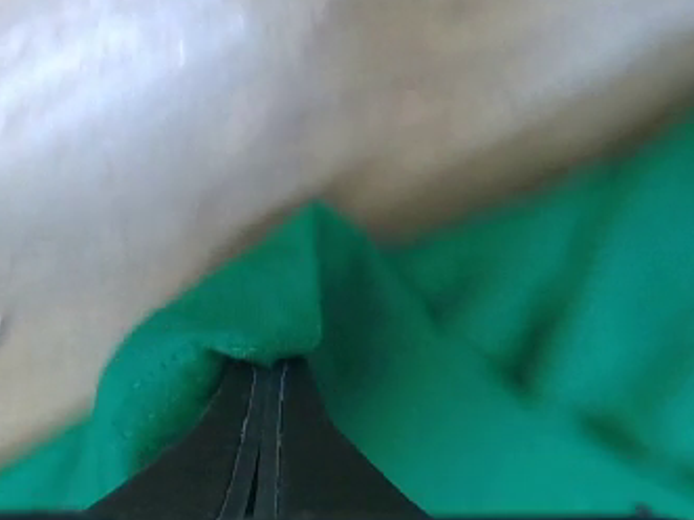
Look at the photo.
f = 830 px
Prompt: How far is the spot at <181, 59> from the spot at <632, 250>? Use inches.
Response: Close to 4 inches.

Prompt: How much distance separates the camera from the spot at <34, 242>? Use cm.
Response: The depth is 17 centimetres.

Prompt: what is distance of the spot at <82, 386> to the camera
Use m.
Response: It's 0.19 metres away.

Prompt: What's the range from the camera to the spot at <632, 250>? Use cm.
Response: Around 16 centimetres.

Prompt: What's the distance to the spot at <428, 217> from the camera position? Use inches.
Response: Estimated at 6 inches.

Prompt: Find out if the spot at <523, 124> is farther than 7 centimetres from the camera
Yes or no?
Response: yes

